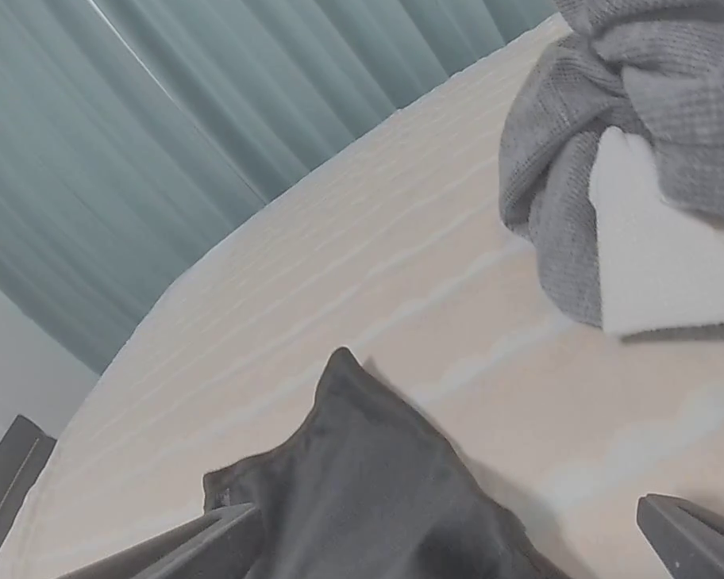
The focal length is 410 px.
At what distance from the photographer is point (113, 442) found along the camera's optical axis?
0.57 meters

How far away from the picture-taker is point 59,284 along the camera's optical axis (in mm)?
1912

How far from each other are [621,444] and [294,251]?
0.53 metres

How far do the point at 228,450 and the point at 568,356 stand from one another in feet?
0.84

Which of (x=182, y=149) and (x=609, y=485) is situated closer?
(x=609, y=485)

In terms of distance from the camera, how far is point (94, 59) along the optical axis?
1276 millimetres

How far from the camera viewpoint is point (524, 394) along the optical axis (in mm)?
161

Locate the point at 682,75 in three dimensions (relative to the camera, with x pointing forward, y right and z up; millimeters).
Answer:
(108, 110, 79)

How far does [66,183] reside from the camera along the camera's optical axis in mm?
1571

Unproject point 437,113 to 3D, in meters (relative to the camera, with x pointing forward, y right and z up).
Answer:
(0.699, 0.129, 0.318)

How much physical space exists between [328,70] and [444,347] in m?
1.25

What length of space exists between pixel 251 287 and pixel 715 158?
1.941 feet

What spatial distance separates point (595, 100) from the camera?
0.559ft

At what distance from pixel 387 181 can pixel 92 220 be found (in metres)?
1.65

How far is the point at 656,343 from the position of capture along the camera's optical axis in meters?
0.13

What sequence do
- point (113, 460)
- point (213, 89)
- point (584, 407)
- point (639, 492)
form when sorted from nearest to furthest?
1. point (639, 492)
2. point (584, 407)
3. point (113, 460)
4. point (213, 89)

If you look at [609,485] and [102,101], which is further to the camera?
[102,101]

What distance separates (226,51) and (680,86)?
4.750ft

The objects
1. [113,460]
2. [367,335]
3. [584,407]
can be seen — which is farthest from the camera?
[113,460]

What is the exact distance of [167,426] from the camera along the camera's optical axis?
1.451 feet

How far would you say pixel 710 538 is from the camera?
0.171 feet

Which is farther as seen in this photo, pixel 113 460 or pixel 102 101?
pixel 102 101

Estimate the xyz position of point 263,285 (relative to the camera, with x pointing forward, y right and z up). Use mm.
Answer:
(576, -137, 6)
